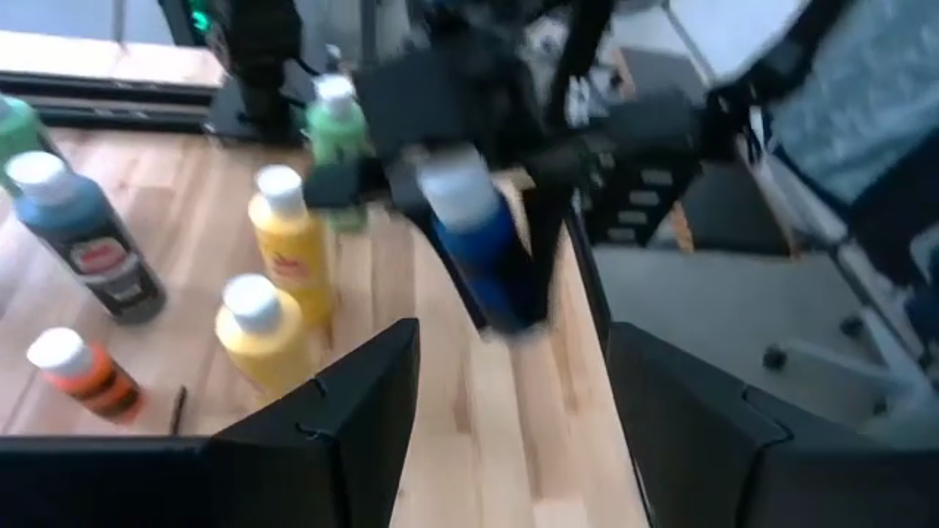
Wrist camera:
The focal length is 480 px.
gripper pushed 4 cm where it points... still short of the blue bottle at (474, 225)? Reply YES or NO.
YES.
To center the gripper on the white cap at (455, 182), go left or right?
left
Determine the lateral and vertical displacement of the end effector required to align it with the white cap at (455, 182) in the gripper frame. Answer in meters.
left by 0.017, then up by 0.024
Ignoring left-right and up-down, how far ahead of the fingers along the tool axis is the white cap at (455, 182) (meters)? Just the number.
0.083
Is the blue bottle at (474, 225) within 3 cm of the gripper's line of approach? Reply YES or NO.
YES.
